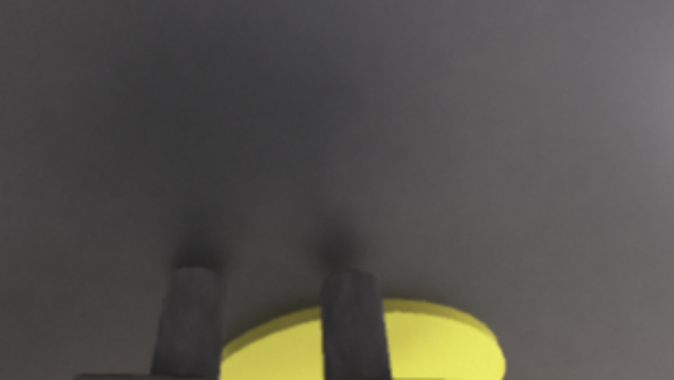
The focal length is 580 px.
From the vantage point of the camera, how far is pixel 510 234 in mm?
139

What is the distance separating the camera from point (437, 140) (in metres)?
0.115

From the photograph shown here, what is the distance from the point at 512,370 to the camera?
0.191 metres

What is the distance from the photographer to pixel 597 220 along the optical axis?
0.459 ft

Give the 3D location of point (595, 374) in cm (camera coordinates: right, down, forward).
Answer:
(8.6, 6.2, 20.1)

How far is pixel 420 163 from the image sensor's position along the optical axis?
11.8 cm

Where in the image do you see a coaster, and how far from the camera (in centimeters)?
[291, 370], 16.4 centimeters

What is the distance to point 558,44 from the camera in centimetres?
10.3

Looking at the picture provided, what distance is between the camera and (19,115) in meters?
0.096

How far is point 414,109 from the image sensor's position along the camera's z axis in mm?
108
